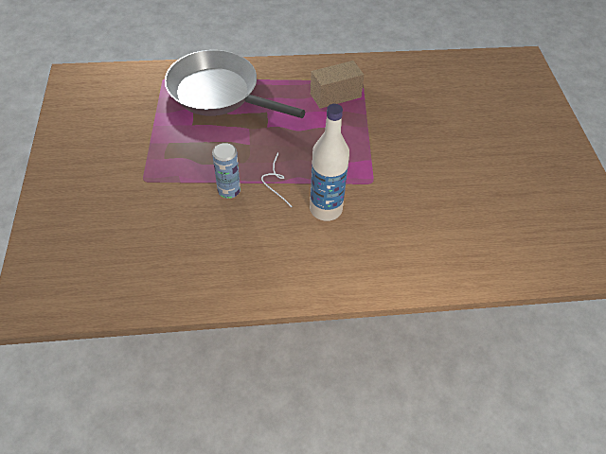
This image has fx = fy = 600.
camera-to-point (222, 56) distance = 1.65 m
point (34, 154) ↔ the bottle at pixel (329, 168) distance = 0.75 m
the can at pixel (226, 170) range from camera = 1.31 m
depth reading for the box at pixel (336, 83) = 1.53 m
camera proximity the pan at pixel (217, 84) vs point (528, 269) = Point (528, 269)
